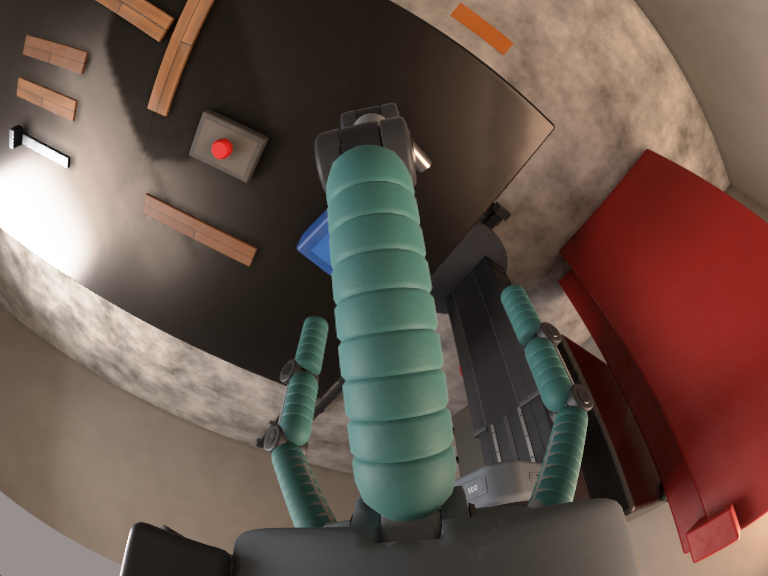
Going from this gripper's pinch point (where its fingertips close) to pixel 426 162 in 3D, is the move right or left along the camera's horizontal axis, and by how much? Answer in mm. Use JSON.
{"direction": "right", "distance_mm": 58}

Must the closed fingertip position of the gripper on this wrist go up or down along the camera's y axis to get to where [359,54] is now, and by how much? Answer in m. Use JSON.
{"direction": "up", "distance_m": 0.347}

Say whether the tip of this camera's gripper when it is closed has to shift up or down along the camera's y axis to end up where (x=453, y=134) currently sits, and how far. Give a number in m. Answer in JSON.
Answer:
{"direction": "up", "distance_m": 0.243}

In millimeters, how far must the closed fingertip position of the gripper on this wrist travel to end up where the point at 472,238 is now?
1035

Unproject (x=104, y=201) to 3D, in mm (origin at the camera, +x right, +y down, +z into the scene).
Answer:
(-643, -199, 529)

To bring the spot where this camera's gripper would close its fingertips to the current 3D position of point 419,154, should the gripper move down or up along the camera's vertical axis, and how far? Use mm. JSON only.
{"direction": "up", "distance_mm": 200}

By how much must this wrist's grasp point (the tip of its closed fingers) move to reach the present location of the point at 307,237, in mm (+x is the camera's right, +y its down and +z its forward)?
(-146, -74, 379)

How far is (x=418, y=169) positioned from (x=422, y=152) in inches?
1.17

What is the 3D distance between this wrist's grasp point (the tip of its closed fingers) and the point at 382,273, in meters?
0.131

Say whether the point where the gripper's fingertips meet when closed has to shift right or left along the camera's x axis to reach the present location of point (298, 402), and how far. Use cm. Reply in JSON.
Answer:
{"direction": "left", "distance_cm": 5.3}

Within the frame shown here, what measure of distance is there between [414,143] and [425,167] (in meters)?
0.044

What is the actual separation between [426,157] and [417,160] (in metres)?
0.017

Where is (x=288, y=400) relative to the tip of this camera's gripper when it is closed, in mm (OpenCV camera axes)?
(-59, 72, -24)

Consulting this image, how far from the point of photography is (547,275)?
1.558 metres

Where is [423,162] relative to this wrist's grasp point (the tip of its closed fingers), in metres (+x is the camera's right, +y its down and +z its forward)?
(0.053, -0.189, 0.321)

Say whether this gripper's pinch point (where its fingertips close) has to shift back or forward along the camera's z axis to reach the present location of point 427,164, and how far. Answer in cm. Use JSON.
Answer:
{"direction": "forward", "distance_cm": 32.4}

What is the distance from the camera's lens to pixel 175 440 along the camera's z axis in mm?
2366

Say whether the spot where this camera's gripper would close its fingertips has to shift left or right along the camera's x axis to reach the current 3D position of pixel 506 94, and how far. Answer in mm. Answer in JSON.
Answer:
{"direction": "right", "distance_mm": 192}

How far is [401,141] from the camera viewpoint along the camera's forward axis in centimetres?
5.4

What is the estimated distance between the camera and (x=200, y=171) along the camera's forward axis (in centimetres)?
51.6
